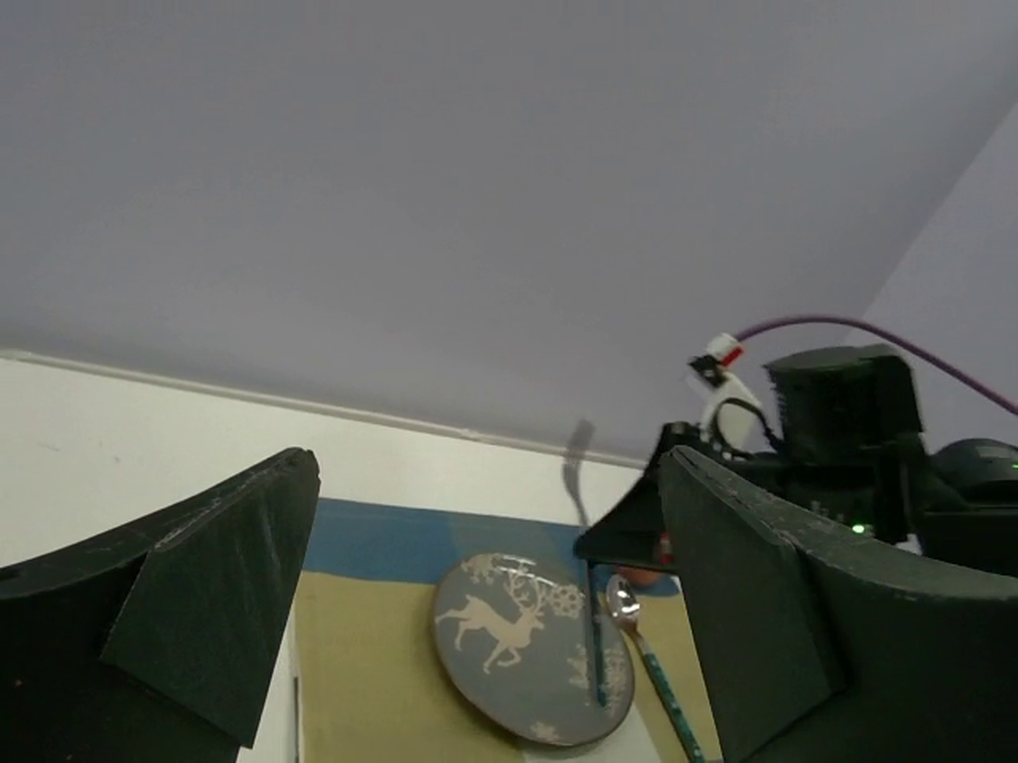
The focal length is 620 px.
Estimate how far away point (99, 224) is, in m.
0.634
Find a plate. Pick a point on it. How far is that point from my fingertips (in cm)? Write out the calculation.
Where the fingertips would meet: at (489, 458), depth ≈ 14.9 cm
Plate: at (506, 612), depth ≈ 62.5 cm
Forward = object depth − fingertip depth = 62.5 − 14.9 = 47.6 cm
Right of the fingertips ≈ -0.1 cm
Down from the fingertips ≈ 20.7 cm
Straight-line distance = √(forward² + right² + down²) = √(47.6² + (-0.1)² + 20.7²) = 51.9 cm
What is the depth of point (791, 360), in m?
0.357
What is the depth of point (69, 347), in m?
0.694
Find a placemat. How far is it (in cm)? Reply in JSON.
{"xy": [379, 700], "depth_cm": 49.6}
